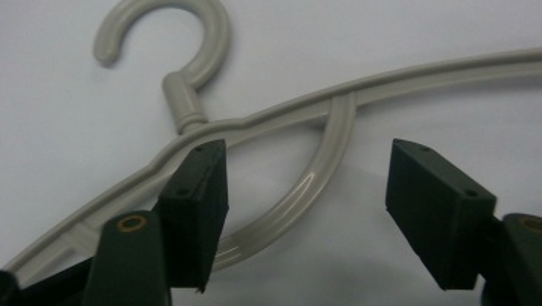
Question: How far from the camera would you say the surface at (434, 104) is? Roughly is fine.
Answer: 13 centimeters

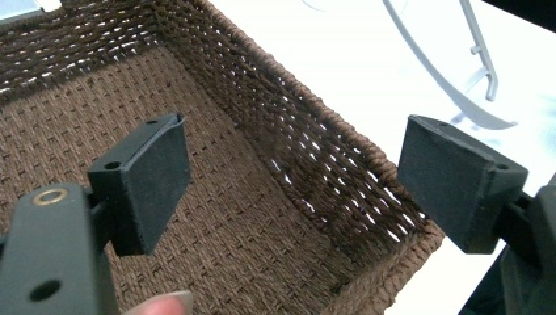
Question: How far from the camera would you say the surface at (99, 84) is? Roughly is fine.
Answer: 32 centimeters

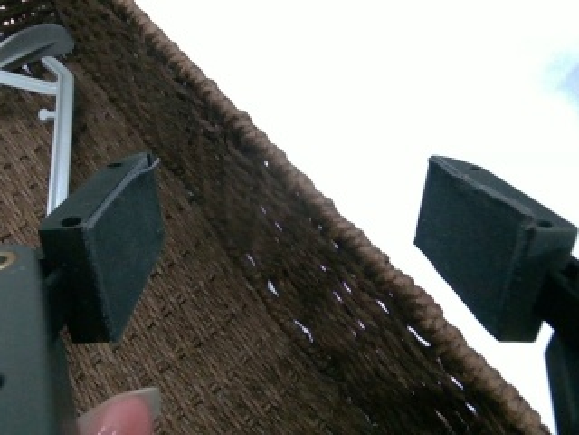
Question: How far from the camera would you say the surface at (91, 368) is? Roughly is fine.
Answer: 20 centimeters

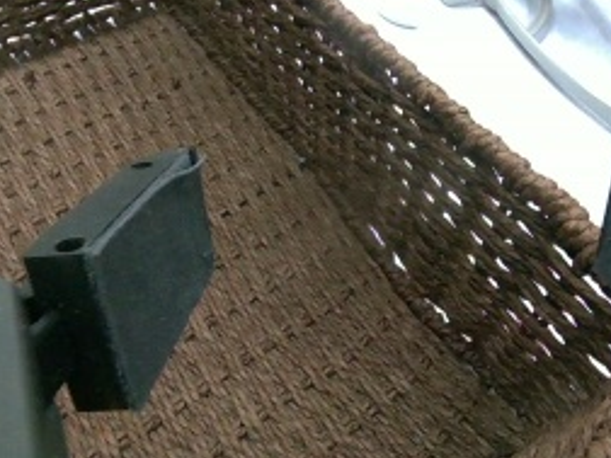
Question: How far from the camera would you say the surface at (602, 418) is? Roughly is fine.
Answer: 12 centimeters

